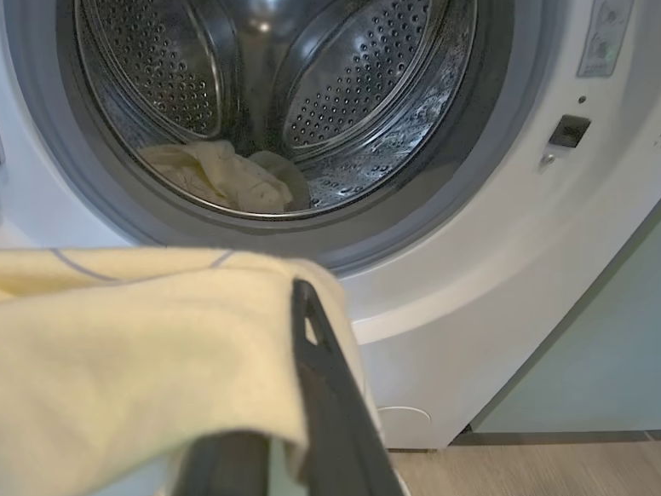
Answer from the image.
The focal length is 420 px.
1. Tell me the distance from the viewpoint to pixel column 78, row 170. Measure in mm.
It's 277mm away.
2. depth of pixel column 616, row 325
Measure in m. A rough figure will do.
The camera is 0.45m from pixel column 616, row 325.
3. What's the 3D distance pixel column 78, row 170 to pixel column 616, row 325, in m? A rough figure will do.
Around 0.52m, point to point.
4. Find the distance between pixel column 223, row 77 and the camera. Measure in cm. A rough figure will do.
Maybe 60cm.
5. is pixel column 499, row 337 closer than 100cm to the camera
yes
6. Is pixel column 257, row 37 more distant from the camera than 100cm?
no
